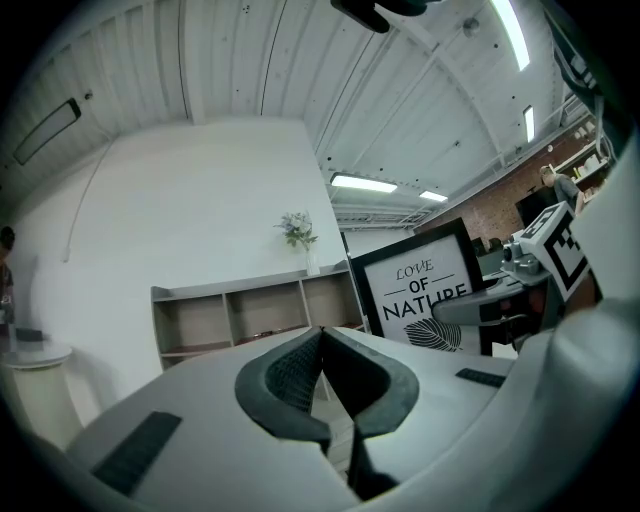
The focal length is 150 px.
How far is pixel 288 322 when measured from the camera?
0.699 metres

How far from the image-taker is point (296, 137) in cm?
116.4

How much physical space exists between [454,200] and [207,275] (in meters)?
5.560

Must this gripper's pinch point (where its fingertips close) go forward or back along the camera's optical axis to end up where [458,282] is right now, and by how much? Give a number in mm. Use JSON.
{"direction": "forward", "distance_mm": 36}

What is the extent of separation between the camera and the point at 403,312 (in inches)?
6.87

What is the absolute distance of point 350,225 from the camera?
4024mm

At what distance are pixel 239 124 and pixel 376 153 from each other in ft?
6.375

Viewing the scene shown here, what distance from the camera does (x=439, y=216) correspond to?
4.066m

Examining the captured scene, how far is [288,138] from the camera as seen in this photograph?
112.1 centimetres

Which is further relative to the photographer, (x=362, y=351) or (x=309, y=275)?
(x=309, y=275)

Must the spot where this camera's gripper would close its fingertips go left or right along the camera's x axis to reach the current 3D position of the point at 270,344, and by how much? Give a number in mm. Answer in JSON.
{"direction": "left", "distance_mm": 37}

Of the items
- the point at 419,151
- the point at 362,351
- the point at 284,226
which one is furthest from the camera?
the point at 419,151

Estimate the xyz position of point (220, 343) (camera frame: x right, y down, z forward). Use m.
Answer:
(-0.432, 0.386, 0.532)

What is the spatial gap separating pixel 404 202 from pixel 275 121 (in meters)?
3.576

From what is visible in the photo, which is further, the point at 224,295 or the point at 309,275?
the point at 309,275

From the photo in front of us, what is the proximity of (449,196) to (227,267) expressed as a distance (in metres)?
5.471

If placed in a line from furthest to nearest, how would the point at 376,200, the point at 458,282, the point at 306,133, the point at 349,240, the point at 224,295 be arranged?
the point at 349,240 > the point at 376,200 > the point at 306,133 > the point at 224,295 > the point at 458,282

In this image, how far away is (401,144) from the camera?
1864 mm

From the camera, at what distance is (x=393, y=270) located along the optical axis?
179mm

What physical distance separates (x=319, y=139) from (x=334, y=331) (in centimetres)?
216.3

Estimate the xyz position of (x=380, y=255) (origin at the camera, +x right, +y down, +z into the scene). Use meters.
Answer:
(0.078, 0.001, 0.186)

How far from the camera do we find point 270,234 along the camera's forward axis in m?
0.799

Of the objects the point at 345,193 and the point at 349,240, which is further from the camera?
the point at 349,240

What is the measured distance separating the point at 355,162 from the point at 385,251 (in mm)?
2505

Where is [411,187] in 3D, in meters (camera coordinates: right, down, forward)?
(2.153, -1.589, 3.064)

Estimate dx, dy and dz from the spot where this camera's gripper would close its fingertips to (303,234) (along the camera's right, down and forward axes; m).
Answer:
(-0.085, -0.150, 0.593)

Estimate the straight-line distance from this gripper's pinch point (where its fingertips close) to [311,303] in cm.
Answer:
68.7
